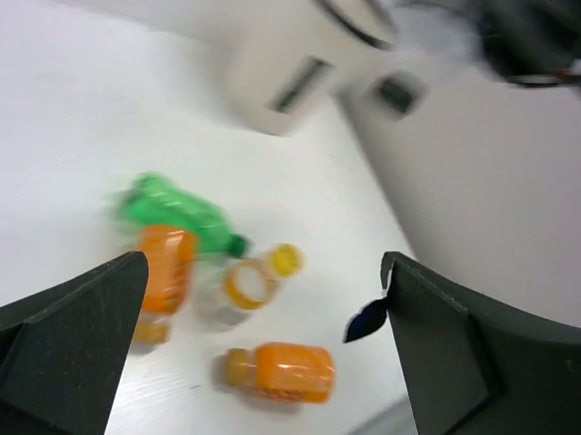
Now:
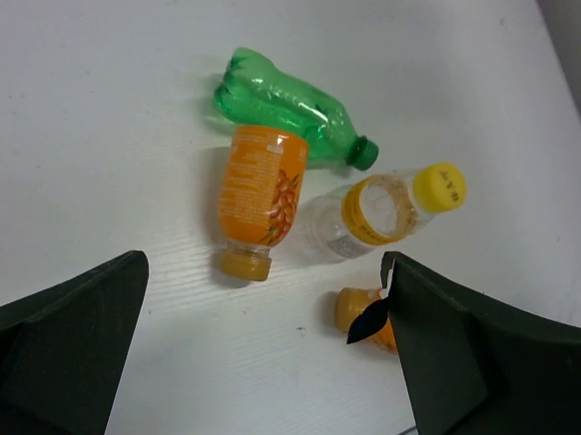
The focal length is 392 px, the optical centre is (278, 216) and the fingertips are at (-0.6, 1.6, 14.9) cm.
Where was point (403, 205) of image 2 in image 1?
[265, 276]
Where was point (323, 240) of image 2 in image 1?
[212, 312]
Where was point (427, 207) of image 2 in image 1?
[280, 273]
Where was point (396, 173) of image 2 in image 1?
[259, 255]
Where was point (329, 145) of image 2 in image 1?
[212, 241]
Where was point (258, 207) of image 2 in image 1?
[160, 282]
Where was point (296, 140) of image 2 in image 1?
[189, 234]
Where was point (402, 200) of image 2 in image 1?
[264, 272]
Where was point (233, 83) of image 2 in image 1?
[139, 196]
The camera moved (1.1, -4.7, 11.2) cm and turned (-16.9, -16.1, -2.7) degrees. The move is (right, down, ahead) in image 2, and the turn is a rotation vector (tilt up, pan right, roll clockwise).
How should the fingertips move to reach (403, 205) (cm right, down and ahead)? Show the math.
In image 1: (265, 276)
Lens distortion: small
Corrected for the turn = (265, 276) rotated by (16.9, 16.1, 2.7) degrees = (378, 161)
Shift in y = 161 - 205 = -44 px
Pixels from centre = 161 - 216 = -55 px
Depth = (focal length * move down - pixels from centre * move ahead) / shift = (392 * (-4.7) - (-55) * 11.2) / (-44) = (-1842.4 - (-616)) / (-44) = -1226.4 / (-44) = 27.9 cm
Right of the camera = (x - centre x) * depth / focal length = (403 - 278) * 27.9 / 392 = 8.9 cm
Down from the camera = (y - centre y) * depth / focal length = (205 - 216) * 27.9 / 392 = -0.8 cm
From the fingertips = (right, down, depth) - fingertips = (8.9, -0.8, 27.9) - (-0.6, 1.6, 14.9) = (9.5, -2.4, 13.0) cm
Would the fingertips close on that exact spot? no
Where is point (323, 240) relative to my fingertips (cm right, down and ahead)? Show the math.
In image 1: (212, 312)
Lens distortion: small
Corrected for the turn = (212, 312) rotated by (16.9, 16.1, 2.7) degrees = (322, 193)
Shift in y = 193 - 240 = -47 px
Pixels from centre = 193 - 216 = -23 px
Depth = (focal length * move down - pixels from centre * move ahead) / shift = (392 * (-4.7) - (-23) * 11.2) / (-47) = (-1842.4 - (-257.6)) / (-47) = -1584.8 / (-47) = 33.7 cm
Right of the camera = (x - centre x) * depth / focal length = (323 - 278) * 33.7 / 392 = 3.9 cm
Down from the camera = (y - centre y) * depth / focal length = (240 - 216) * 33.7 / 392 = 2.1 cm
From the fingertips = (right, down, depth) - fingertips = (3.9, 2.1, 33.7) - (-0.6, 1.6, 14.9) = (4.5, 0.5, 18.8) cm
Would the fingertips close on that exact spot? no
